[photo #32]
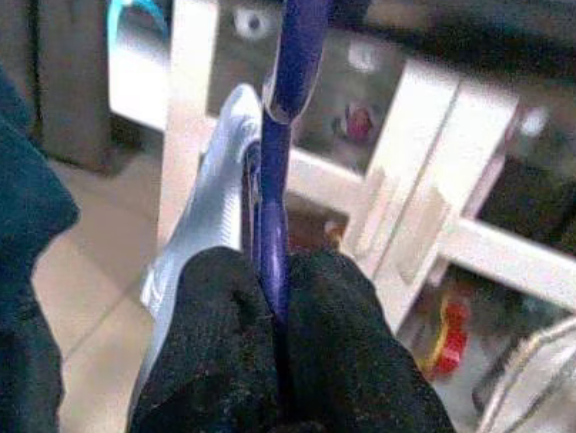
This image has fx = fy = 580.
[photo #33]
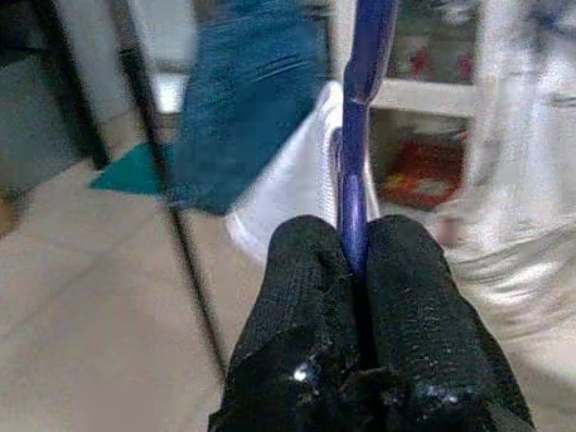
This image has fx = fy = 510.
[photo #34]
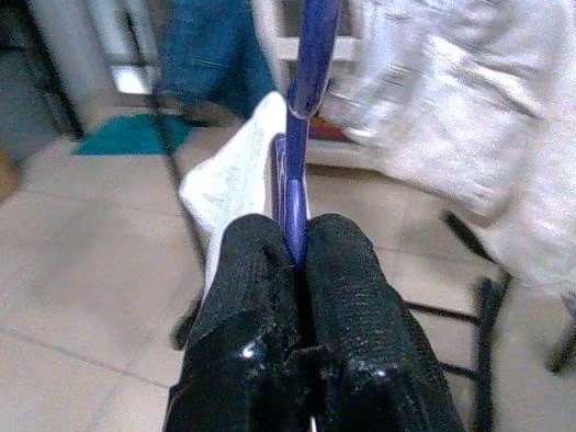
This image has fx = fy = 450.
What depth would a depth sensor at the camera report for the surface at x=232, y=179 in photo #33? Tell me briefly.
Close to 42.2 centimeters.
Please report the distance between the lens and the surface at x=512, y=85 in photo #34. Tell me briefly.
About 52.6 centimeters from the camera.
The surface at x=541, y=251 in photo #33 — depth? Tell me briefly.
It's about 39.0 centimeters away.
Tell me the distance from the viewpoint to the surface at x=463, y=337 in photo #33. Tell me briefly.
Roughly 6.3 centimeters.
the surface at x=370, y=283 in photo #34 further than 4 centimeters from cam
Yes.
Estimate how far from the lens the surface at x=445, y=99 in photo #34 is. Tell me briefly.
About 58.5 centimeters.
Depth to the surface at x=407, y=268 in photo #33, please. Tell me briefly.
Looks like 7.4 centimeters.
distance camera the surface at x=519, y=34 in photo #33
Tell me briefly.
Looks like 43.8 centimeters.
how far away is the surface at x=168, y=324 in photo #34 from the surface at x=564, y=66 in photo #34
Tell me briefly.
~92.4 centimeters
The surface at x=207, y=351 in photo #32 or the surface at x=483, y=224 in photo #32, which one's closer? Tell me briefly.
Going with the surface at x=207, y=351 in photo #32.
